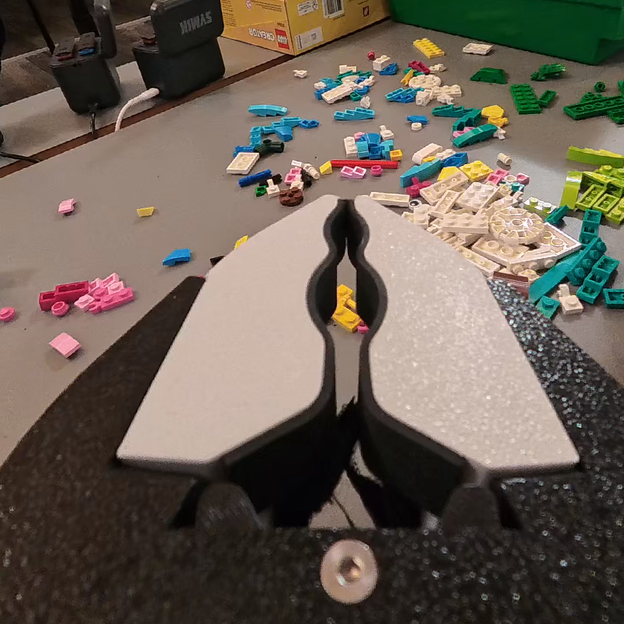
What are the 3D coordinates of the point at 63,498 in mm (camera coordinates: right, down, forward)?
(-30, 21, 66)

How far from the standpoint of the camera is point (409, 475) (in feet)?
0.25

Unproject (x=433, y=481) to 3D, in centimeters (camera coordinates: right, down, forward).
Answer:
(1.8, 2.3, 7.2)

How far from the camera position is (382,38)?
1.633ft

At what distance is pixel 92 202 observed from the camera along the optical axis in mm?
345

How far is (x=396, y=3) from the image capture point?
1.670 feet

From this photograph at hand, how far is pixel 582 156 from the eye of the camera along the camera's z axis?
0.933ft

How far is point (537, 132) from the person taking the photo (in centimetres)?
31.9

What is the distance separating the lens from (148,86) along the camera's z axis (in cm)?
45.7

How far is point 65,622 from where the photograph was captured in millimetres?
53

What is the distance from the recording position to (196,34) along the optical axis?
416 millimetres
